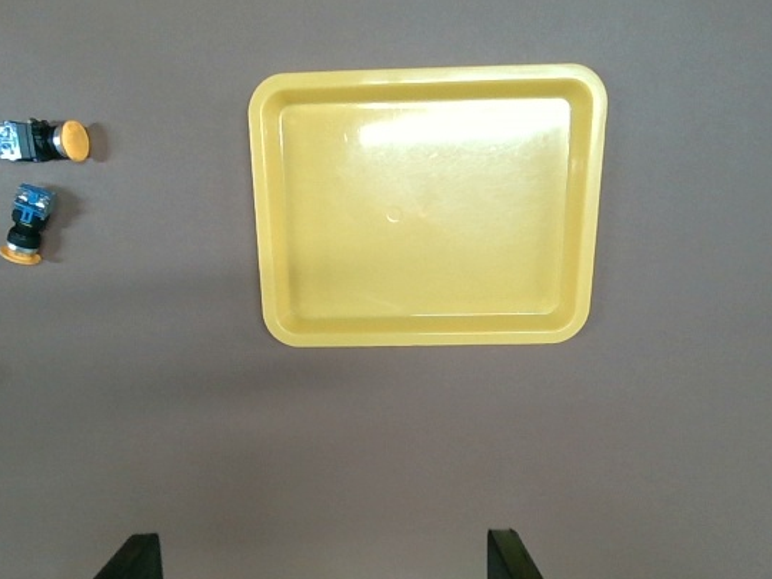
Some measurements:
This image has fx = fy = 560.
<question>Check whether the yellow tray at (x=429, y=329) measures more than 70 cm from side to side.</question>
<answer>no</answer>
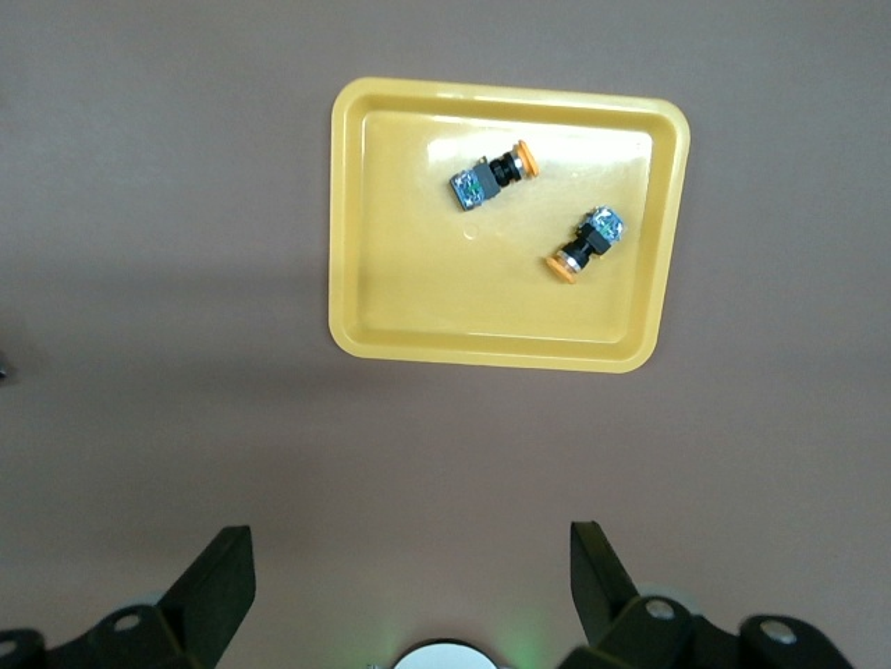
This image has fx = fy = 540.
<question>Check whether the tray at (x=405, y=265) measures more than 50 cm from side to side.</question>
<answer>no</answer>
